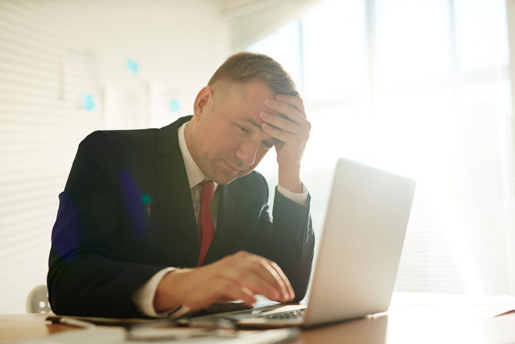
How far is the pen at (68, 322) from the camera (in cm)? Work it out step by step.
Opposite edges: (46, 317), (96, 326)
Physical span across the line of sight ≈ 9.5 cm
Apparent span = √((96 - 46)² + (326 - 317)²) = 51 px
Focal length ≈ 400 px
Distance from the camera = focal length · physical span / apparent span = 400 · 9.5 / 51 = 74.5 cm
